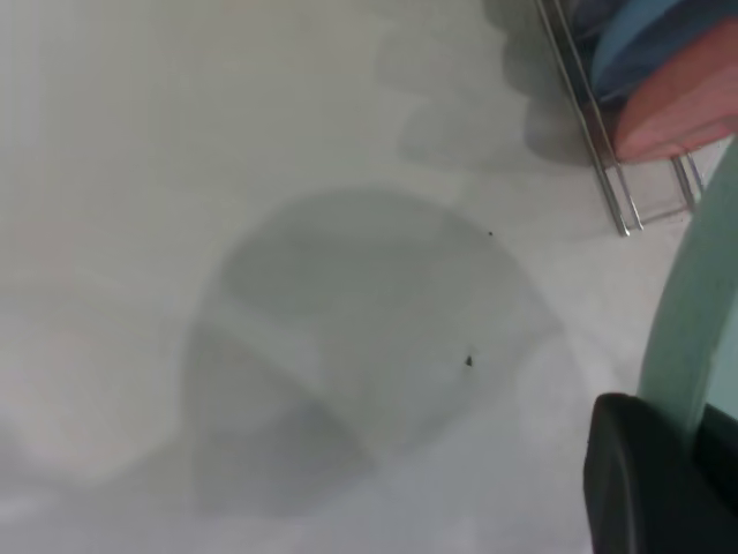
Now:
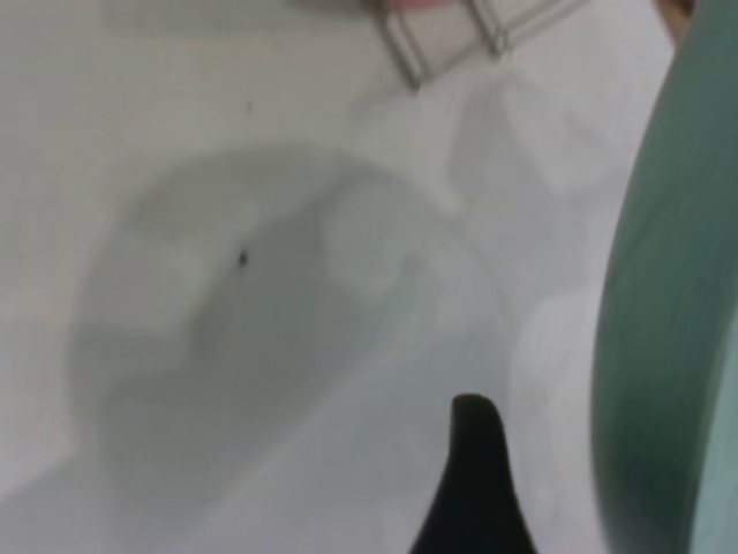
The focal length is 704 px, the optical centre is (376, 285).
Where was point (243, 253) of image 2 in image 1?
[469, 357]
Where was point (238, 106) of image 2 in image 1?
[481, 231]
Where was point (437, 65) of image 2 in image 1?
[643, 215]
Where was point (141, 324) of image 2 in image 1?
[389, 400]
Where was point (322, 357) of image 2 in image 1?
[519, 459]
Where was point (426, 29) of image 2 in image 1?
[637, 183]
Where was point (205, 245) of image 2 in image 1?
[443, 342]
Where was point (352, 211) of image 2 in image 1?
[557, 333]
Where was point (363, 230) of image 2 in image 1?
[565, 351]
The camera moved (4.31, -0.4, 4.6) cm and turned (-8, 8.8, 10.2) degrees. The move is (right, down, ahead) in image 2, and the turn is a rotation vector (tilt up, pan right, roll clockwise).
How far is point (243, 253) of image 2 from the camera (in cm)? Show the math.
Same point in image 1: (469, 357)
Lens distortion: small
With the camera's turn undone = (469, 357) rotated by (8, -8.8, -10.2) degrees = (363, 251)
Parallax in x = 363 − 243 = 120 px
Pixels from centre = 363 − 376 = -13 px
Depth = (focal length × move right − pixels from centre × move ahead) ÷ parallax = (704 × 4.31 − (-13) × 4.6) ÷ 120 = (3034.24 − (-59.8)) ÷ 120 = 3094.04 ÷ 120 = 25.8 cm
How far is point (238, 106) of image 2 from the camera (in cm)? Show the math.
Same point in image 1: (481, 231)
Lens distortion: small
With the camera's turn undone = (481, 231) rotated by (8, -8.8, -10.2) degrees = (353, 123)
Parallax in x = 353 − 238 = 115 px
Pixels from centre = 353 − 376 = -23 px
Depth = (focal length × move right − pixels from centre × move ahead) ÷ parallax = (704 × 4.31 − (-23) × 4.6) ÷ 115 = (3034.24 − (-105.8)) ÷ 115 = 3140.04 ÷ 115 = 27.3 cm
